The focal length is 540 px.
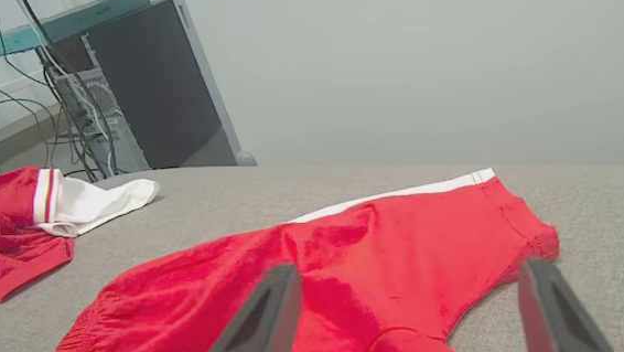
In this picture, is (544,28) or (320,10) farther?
(320,10)

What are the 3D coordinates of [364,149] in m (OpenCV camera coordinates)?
(0.085, -0.041, 0.878)

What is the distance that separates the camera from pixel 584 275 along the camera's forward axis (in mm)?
274

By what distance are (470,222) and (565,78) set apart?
0.404 metres

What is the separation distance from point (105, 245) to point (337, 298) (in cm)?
27.2

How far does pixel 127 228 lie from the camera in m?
0.518

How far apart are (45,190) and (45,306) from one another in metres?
0.149

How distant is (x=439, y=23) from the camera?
71.4cm

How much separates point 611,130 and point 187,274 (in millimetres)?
550

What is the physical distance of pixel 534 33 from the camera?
2.131ft

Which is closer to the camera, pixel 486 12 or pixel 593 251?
pixel 593 251

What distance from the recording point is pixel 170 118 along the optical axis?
69.91 inches

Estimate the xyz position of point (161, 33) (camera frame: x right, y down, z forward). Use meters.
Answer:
(-0.443, -0.422, 1.786)

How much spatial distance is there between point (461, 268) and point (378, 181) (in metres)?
0.187

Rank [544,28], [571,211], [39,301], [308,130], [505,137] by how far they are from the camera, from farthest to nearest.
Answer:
1. [308,130]
2. [505,137]
3. [544,28]
4. [39,301]
5. [571,211]

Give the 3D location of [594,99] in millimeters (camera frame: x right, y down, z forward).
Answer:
(348, -96, 640)

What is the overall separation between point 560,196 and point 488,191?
51mm

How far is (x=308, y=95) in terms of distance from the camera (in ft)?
2.920

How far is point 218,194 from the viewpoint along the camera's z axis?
0.537m

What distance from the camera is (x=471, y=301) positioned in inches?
10.72

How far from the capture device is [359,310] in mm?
275

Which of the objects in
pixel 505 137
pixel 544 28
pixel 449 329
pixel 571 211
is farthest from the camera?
pixel 505 137

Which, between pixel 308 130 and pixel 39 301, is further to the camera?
pixel 308 130
